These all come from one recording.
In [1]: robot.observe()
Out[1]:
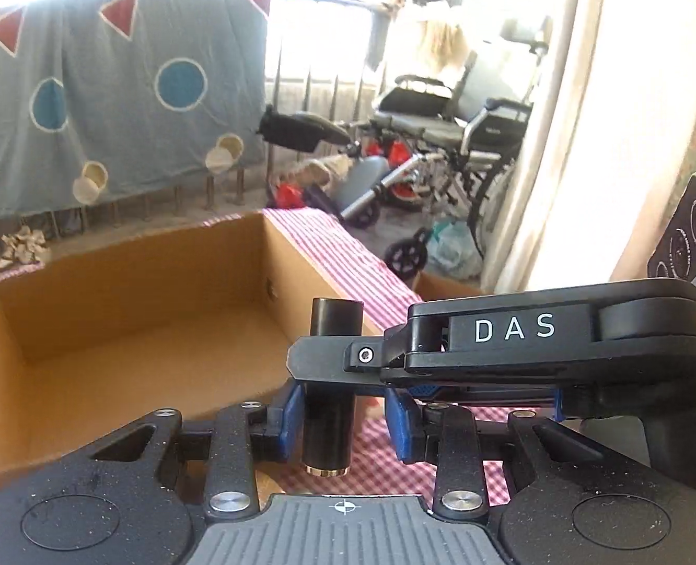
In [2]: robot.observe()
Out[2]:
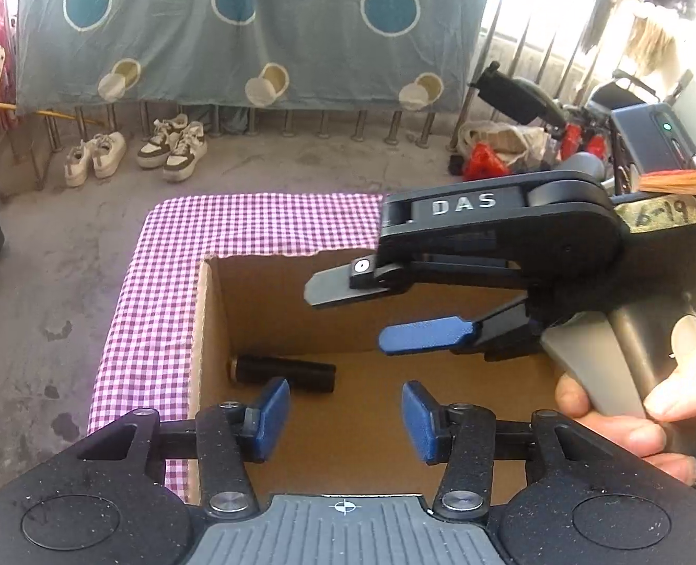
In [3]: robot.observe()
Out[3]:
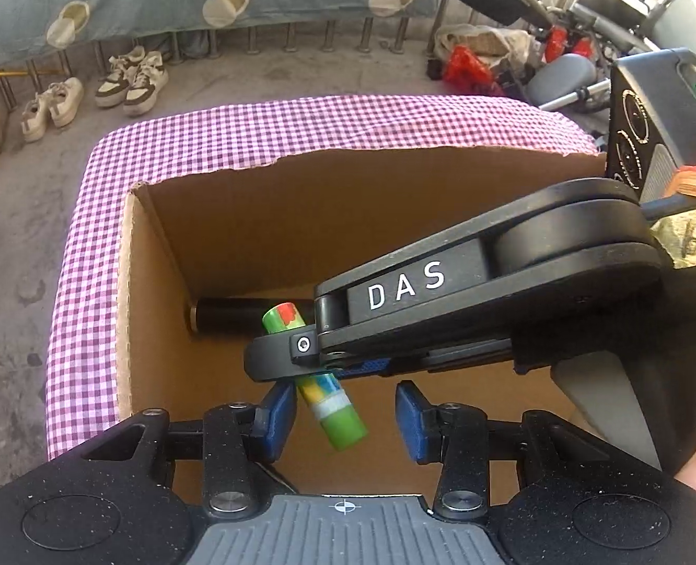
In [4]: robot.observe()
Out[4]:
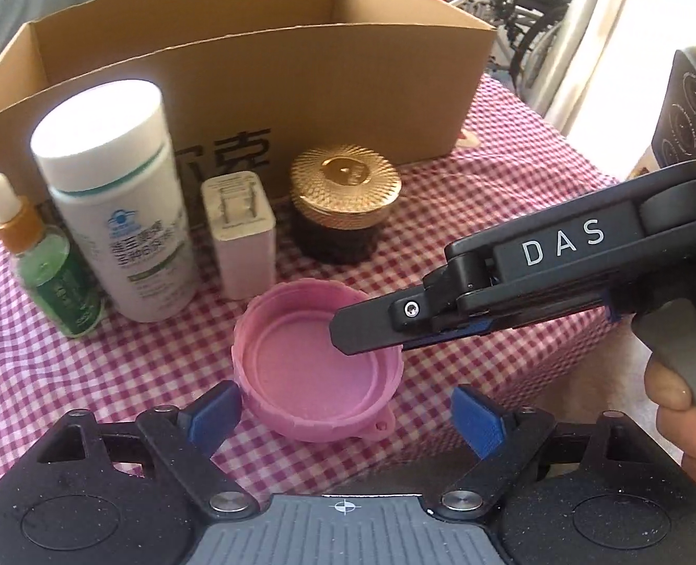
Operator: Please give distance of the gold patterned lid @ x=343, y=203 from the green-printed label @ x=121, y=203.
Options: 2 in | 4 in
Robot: 4 in
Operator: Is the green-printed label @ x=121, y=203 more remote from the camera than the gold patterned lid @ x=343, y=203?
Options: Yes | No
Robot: No
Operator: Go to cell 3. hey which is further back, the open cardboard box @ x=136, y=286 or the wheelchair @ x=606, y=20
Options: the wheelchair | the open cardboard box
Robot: the wheelchair
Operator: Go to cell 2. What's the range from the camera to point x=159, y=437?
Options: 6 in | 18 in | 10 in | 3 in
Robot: 3 in
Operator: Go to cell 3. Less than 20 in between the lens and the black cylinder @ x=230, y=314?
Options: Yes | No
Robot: Yes
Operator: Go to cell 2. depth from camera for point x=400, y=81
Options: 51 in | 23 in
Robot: 51 in
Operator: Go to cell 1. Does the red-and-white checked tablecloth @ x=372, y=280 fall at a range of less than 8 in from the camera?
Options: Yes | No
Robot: No
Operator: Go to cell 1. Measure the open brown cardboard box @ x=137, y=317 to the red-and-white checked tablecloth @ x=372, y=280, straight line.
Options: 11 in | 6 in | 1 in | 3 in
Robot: 11 in
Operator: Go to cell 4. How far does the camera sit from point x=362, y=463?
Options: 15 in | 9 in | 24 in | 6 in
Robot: 6 in
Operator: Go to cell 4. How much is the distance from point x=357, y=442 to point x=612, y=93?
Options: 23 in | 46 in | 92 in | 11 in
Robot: 46 in
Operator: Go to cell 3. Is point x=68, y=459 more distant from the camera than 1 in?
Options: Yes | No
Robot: Yes
